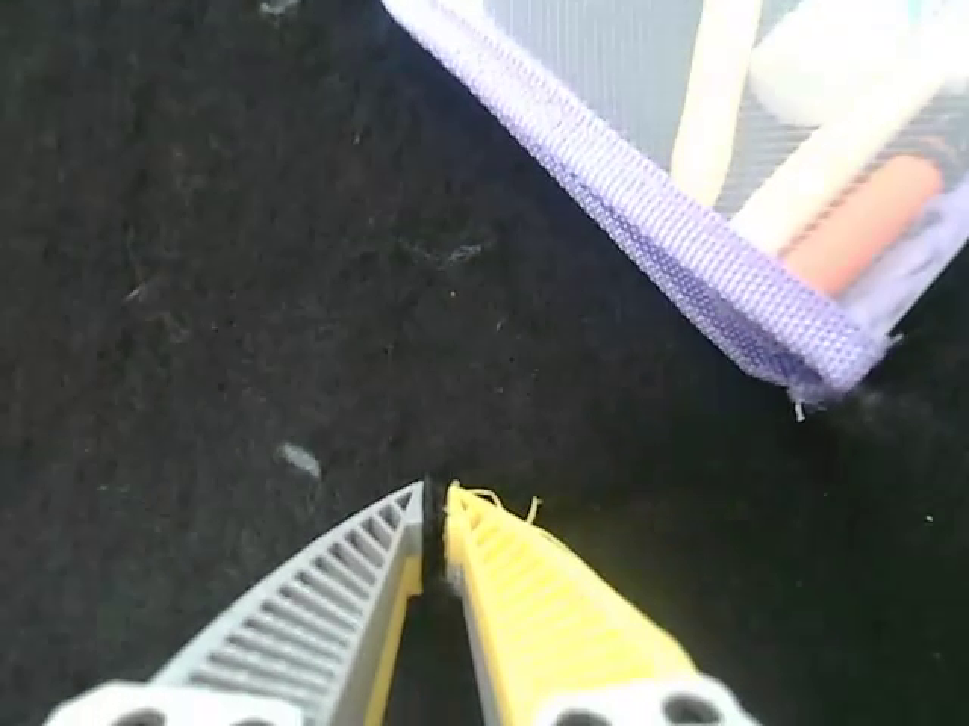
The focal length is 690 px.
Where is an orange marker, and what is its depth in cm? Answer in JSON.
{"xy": [872, 218], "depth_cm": 14.5}
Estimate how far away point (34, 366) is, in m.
0.14
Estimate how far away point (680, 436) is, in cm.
14.6
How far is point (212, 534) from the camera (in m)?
0.14
